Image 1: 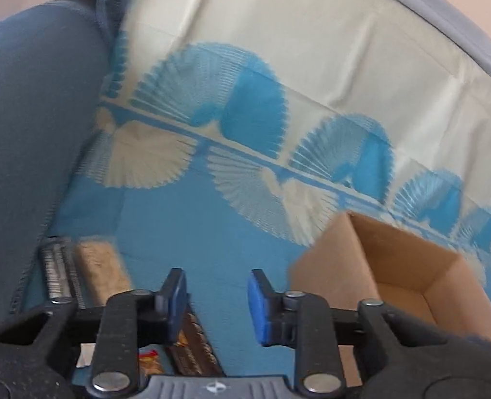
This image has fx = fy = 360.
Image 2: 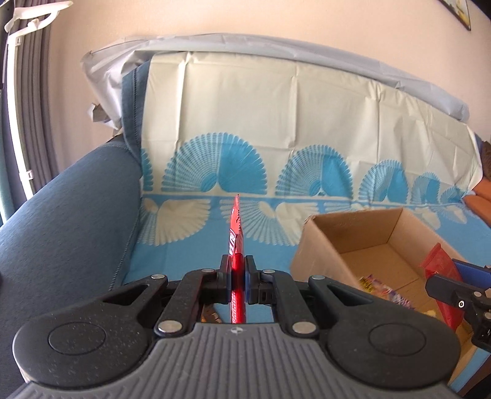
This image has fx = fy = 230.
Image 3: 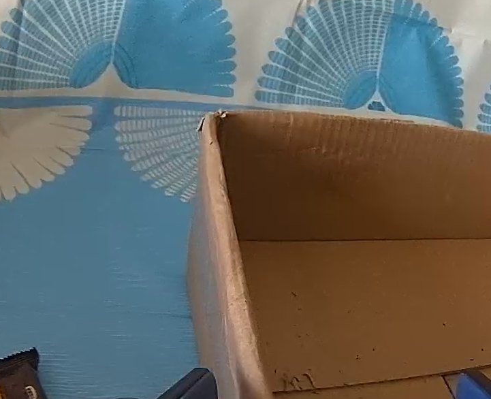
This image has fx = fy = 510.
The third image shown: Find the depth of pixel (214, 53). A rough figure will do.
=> Approximately 531 millimeters.
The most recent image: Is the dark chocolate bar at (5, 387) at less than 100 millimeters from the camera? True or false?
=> False.
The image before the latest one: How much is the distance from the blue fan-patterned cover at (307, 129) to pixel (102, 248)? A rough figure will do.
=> Approximately 573 millimeters.
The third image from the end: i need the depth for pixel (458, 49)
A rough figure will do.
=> Approximately 674 millimeters.
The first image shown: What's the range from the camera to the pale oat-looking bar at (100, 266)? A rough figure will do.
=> Approximately 324 millimeters.
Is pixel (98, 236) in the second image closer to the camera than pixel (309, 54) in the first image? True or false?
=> True.
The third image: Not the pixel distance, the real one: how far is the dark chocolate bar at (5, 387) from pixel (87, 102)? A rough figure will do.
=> Approximately 327 millimeters.
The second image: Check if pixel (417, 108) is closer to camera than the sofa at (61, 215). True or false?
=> False.
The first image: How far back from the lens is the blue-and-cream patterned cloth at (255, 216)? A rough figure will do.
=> Approximately 562 millimeters.
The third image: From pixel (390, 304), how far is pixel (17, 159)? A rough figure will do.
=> Approximately 372 millimeters.
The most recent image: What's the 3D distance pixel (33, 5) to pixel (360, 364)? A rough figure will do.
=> Approximately 467 millimeters.
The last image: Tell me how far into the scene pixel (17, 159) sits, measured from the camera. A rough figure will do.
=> Approximately 467 millimeters.
